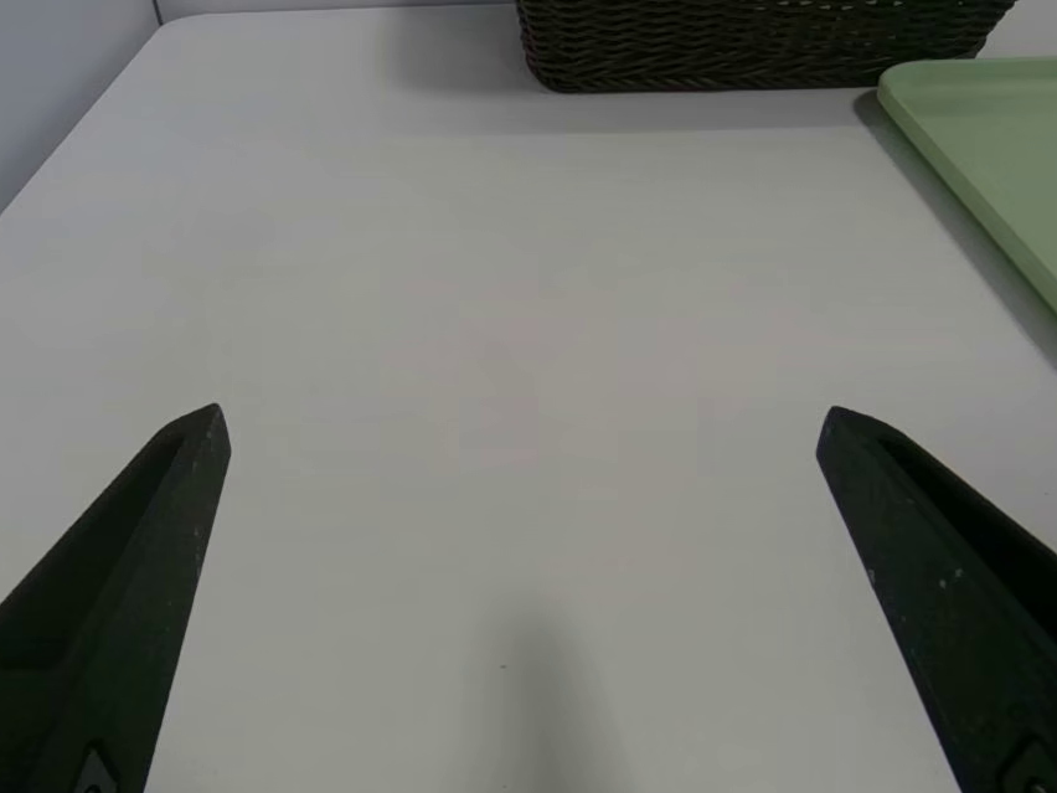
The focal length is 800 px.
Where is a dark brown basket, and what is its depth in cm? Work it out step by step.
Position in the image: (604, 45)
Endpoints: (524, 45), (981, 45)
Size in the image = 981 - 524 = 457 px
True size ≈ 23.7 cm
Depth = focal length × true size / size in the image = 800 × 23.7 / 457 = 41.5 cm
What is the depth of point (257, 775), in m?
0.176
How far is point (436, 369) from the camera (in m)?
0.273
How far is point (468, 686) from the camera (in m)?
0.189
